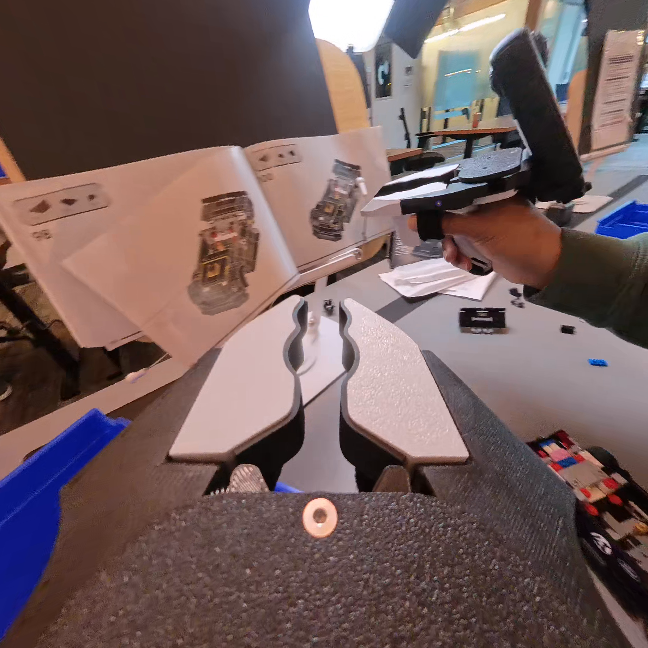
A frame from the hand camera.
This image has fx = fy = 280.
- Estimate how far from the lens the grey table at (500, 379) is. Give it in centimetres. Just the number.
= 36.3
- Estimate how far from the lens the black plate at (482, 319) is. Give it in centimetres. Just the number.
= 43.4
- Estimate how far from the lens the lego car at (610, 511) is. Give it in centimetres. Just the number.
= 22.7
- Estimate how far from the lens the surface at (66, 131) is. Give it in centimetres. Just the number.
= 21.2
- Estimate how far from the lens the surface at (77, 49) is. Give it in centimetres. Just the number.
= 20.8
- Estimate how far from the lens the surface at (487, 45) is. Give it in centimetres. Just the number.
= 425.0
